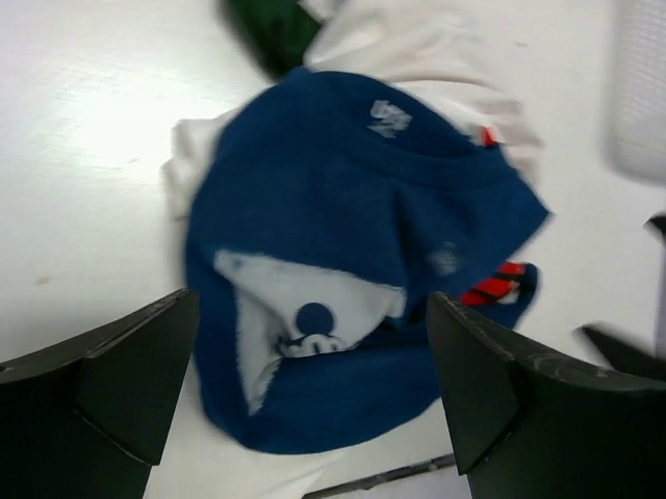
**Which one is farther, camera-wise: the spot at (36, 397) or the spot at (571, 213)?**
The spot at (571, 213)

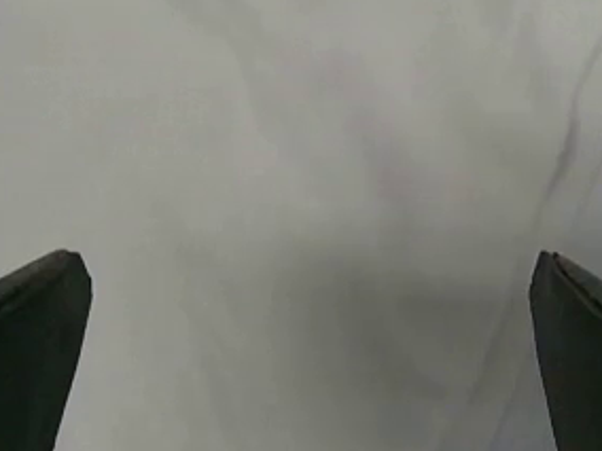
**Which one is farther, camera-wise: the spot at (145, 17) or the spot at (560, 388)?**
The spot at (145, 17)

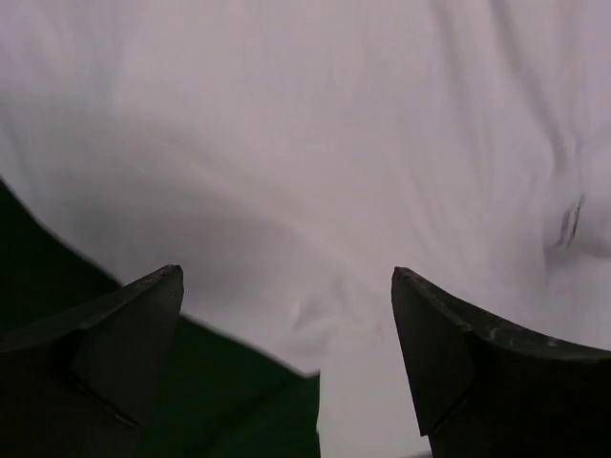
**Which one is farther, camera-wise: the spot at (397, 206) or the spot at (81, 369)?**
The spot at (397, 206)

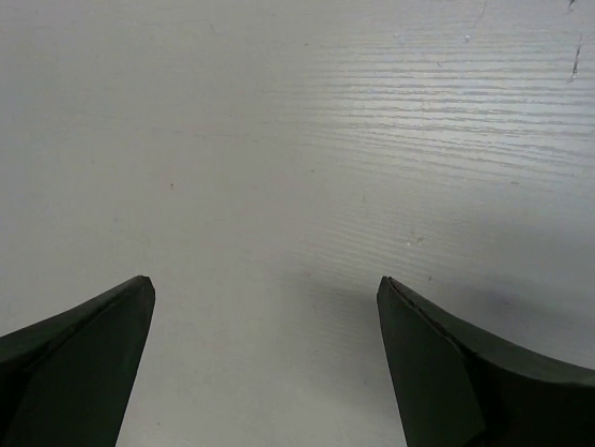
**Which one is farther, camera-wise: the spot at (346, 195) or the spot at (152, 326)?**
The spot at (152, 326)

